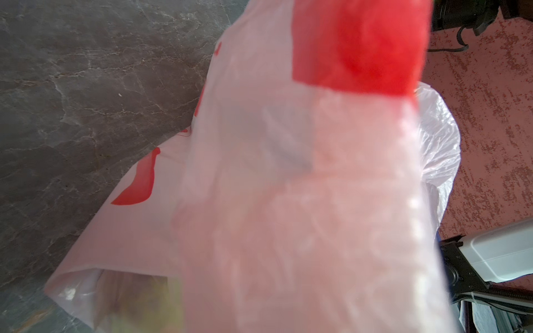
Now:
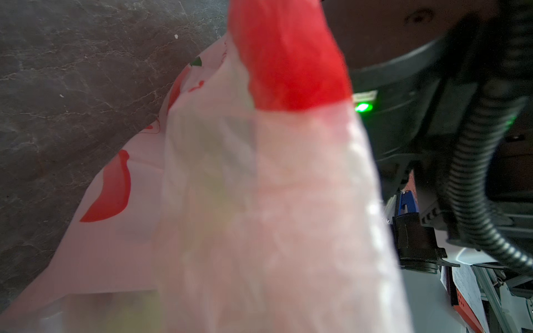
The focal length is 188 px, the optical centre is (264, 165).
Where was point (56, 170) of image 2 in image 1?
[109, 165]
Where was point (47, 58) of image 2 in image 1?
[111, 59]
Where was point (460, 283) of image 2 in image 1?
[481, 326]
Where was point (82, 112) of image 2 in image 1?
[136, 112]
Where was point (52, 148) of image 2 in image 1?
[107, 144]
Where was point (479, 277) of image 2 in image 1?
[500, 322]
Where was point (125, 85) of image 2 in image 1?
[174, 89]
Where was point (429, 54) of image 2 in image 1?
moved
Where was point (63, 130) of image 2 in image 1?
[118, 127]
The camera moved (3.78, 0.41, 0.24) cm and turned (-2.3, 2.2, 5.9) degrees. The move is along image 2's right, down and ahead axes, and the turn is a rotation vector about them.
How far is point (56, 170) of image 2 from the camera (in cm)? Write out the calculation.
Match in image 1: (109, 165)
Lens distortion: small
Corrected for the turn = (109, 165) rotated by (2.3, -2.2, -5.9) degrees = (97, 174)
Parallax in x = 97 - 56 = 41 px
Pixels from centre = 97 - 264 = -167 px
Depth = (focal length * move right - pixels from centre * move ahead) / parallax = (188 * 3.78 - (-167) * 0.24) / 41 = (710.64 - (-40.08)) / 41 = 750.72 / 41 = 18.3 cm
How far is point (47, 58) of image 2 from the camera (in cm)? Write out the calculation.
Match in image 1: (111, 59)
Lens distortion: small, but non-square pixels can throw off triangulation
Estimated depth ~ 19.8 cm
